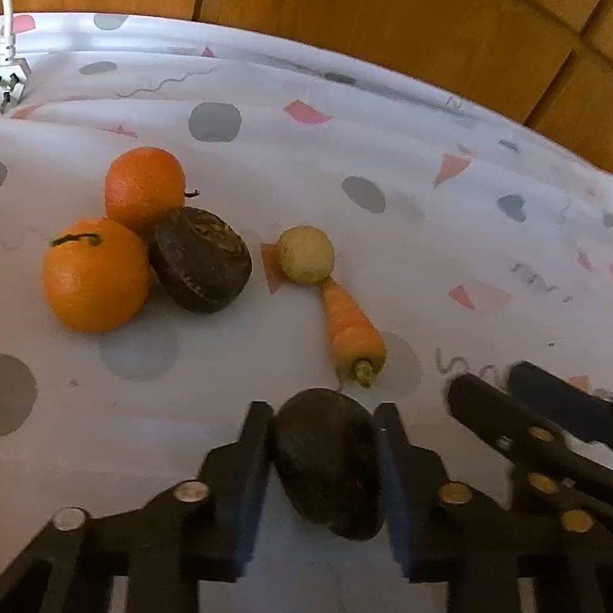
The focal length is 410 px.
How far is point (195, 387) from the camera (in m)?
0.14
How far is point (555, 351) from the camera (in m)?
0.22
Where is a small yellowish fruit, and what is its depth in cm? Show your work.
Position in the image: (303, 248)
Edges: (301, 226), (311, 285)
Span in the image = sqrt((311 - 301)^2 + (285 - 226)^2) = 60 px
True span: about 2.6 cm
Depth = focal length * true span / span in the image = 410 * 2.6 / 60 = 17.8 cm
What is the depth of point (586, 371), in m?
0.22
